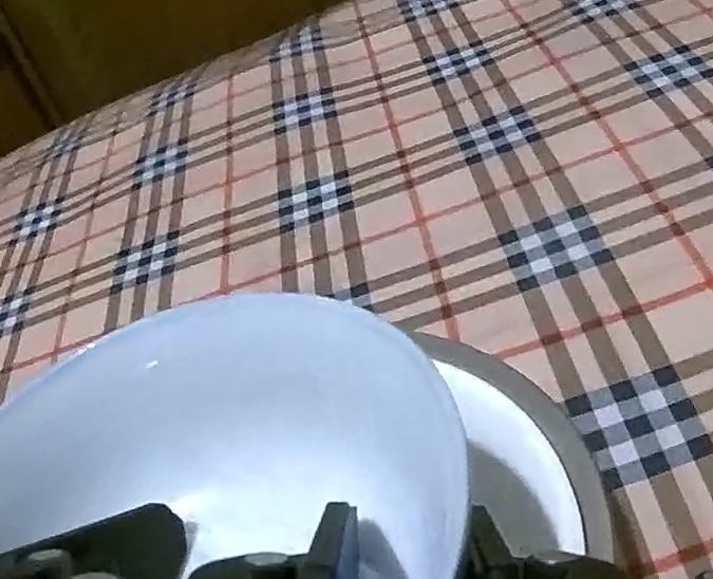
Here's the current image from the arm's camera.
the spot at 196,328 camera depth	17.9 centimeters.
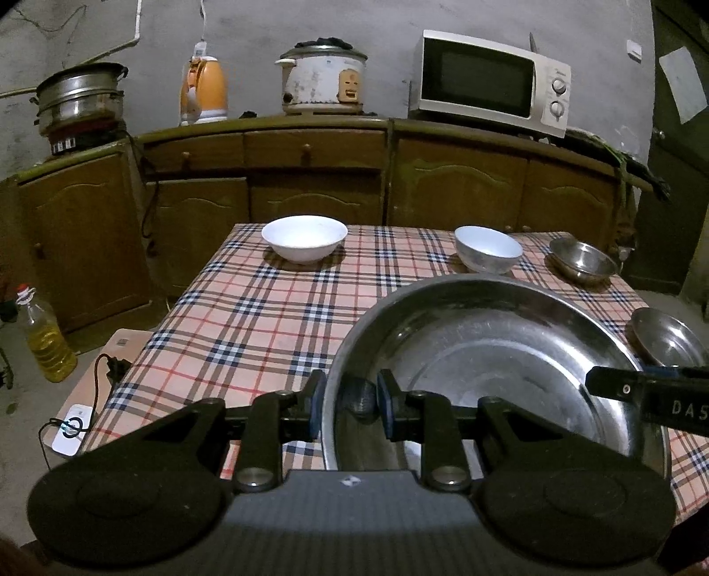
the rice cooker at 324,80 camera depth	82.6 centimeters.
